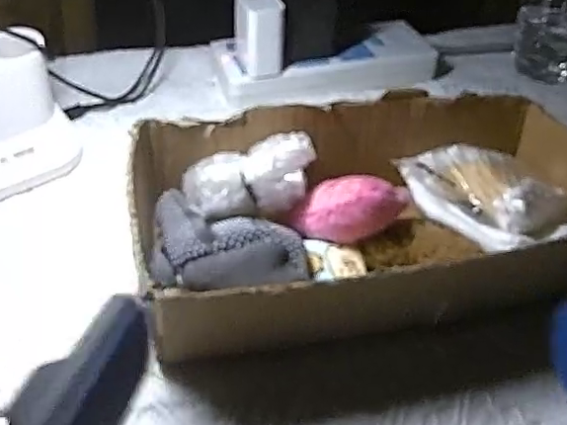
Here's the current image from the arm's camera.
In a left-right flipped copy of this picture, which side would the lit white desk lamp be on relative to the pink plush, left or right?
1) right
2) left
1
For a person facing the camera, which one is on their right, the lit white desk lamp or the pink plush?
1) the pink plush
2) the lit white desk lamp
2
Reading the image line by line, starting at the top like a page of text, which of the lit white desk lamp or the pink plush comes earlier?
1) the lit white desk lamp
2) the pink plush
1
